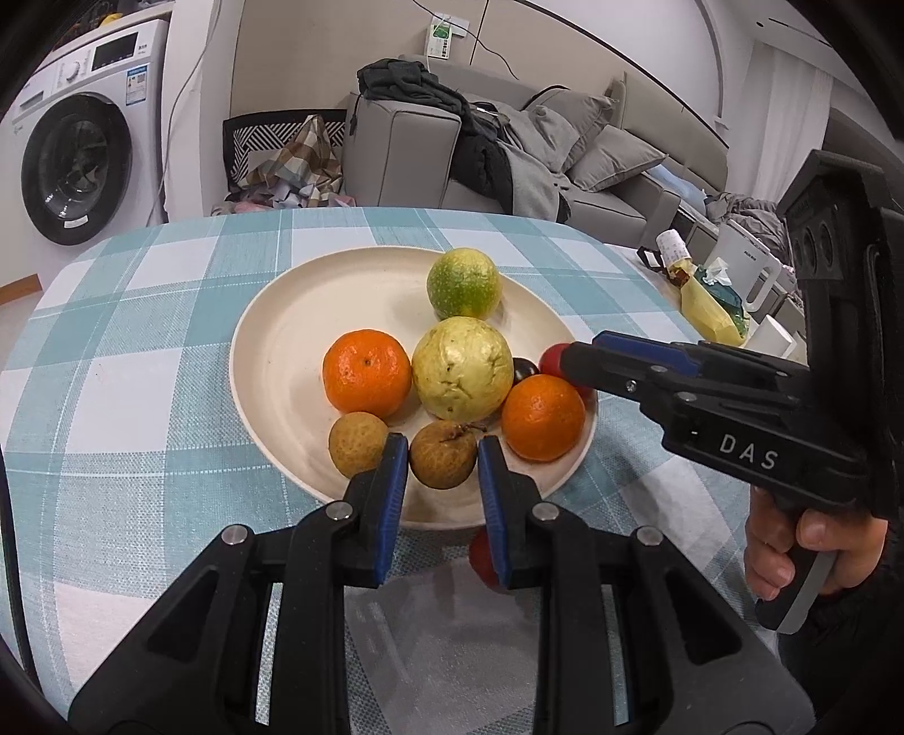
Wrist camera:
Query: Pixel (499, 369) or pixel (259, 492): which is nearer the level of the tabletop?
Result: Pixel (259, 492).
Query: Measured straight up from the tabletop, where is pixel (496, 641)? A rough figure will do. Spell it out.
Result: Zero inches.
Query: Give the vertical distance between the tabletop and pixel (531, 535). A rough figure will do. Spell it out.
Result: Three inches.
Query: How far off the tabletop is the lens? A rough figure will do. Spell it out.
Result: Six inches.
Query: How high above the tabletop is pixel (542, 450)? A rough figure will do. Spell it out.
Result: One inch.
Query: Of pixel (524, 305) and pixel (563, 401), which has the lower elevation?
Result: Pixel (524, 305).
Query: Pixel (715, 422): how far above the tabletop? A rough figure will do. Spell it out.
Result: Four inches.
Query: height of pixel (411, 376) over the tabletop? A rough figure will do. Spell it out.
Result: One inch.
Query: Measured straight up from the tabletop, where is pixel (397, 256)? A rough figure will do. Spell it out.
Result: One inch.
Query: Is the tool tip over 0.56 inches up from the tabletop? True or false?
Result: True.
